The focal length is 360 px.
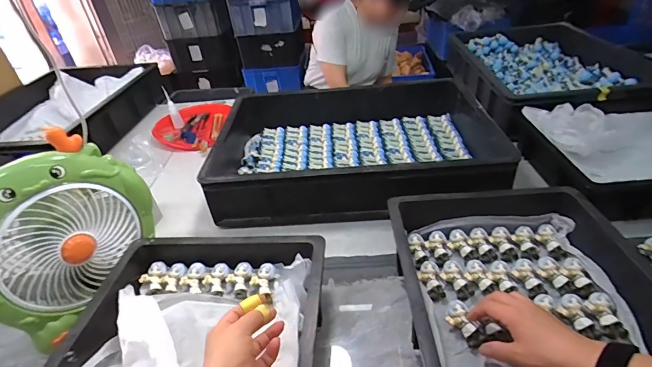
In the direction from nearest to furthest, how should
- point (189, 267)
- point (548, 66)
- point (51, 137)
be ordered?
point (51, 137), point (189, 267), point (548, 66)

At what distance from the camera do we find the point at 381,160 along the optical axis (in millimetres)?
812

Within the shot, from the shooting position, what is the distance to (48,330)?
504mm

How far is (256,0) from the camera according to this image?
74.71 inches

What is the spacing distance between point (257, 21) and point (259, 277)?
1.76 m

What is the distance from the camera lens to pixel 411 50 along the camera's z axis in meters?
1.85

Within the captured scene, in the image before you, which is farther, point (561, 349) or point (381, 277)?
point (381, 277)

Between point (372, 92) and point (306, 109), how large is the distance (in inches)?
6.94

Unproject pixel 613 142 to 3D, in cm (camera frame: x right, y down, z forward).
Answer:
(49.0, -7.0, 62.0)

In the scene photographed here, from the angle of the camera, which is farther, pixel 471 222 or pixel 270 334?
pixel 471 222

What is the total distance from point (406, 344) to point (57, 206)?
1.658 feet

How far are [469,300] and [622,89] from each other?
0.45m

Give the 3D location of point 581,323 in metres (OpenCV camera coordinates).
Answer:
(0.316, 0.173, 0.451)

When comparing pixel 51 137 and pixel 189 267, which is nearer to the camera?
pixel 51 137

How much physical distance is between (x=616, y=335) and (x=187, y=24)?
2306mm

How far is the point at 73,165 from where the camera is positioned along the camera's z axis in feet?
1.66

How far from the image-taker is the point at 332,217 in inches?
27.79

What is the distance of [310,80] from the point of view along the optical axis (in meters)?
1.34

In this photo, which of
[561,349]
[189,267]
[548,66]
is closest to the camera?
[561,349]

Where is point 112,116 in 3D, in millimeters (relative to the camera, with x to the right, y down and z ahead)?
(-596, -187, 1016)

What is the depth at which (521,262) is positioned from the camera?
0.53 metres

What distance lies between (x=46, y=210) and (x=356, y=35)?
39.55 inches

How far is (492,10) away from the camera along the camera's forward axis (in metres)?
1.40
